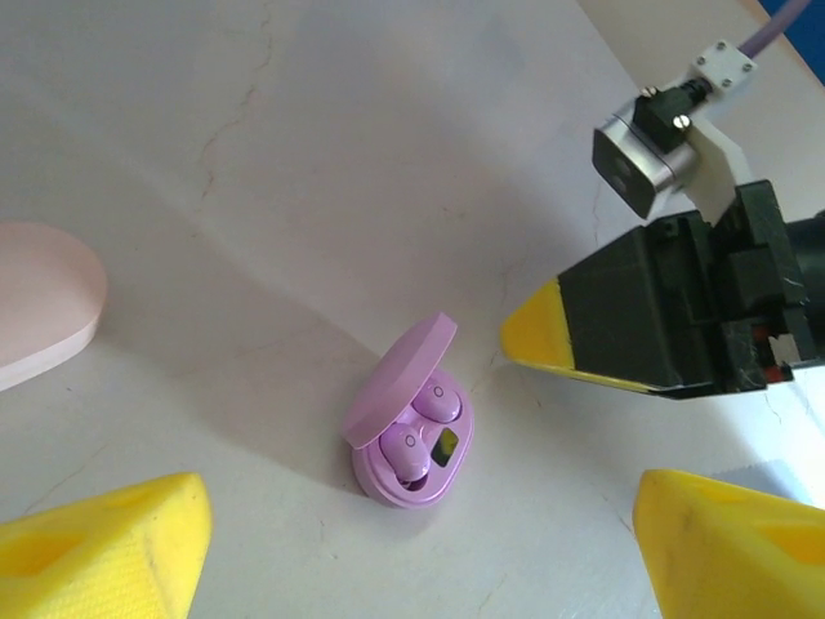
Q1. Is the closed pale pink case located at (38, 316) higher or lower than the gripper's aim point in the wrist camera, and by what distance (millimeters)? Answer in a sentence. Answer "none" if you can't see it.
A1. Seen from the wrist camera, the closed pale pink case located at (38, 316) sits off the gripper axis vertically, at 12 millimetres up.

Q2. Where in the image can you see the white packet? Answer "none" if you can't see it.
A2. none

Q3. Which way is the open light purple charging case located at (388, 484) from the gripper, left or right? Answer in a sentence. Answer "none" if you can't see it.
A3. Horizontally, the open light purple charging case located at (388, 484) is offset from the gripper to the left.

